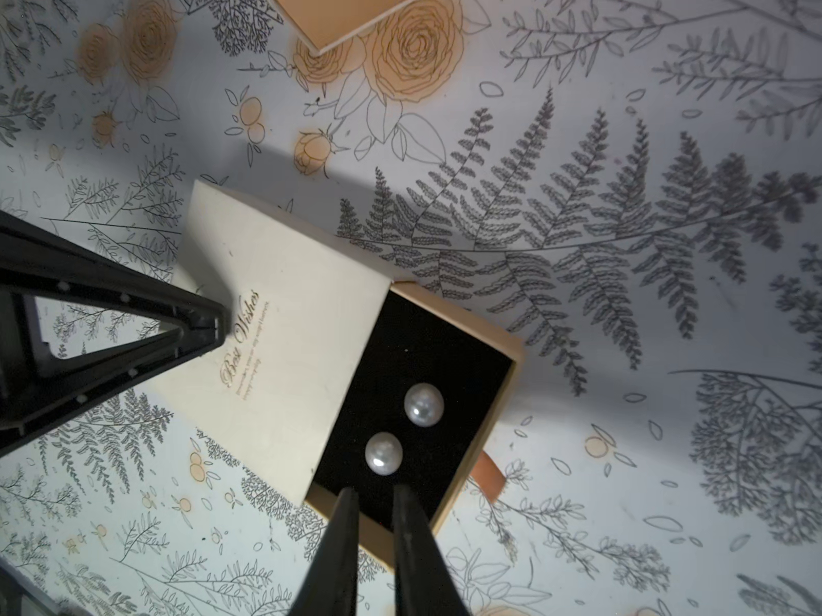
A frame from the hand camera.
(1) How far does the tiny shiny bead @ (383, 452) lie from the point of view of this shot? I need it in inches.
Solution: 4.8 inches
